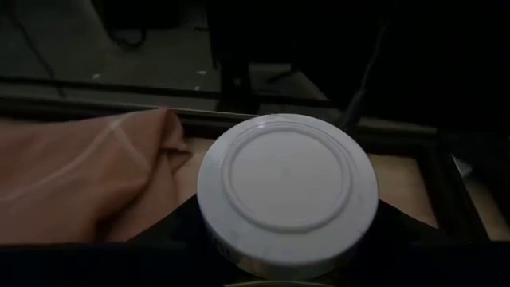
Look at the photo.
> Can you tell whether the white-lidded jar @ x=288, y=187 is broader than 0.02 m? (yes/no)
yes
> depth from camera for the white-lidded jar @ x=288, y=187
That's 0.071 m.
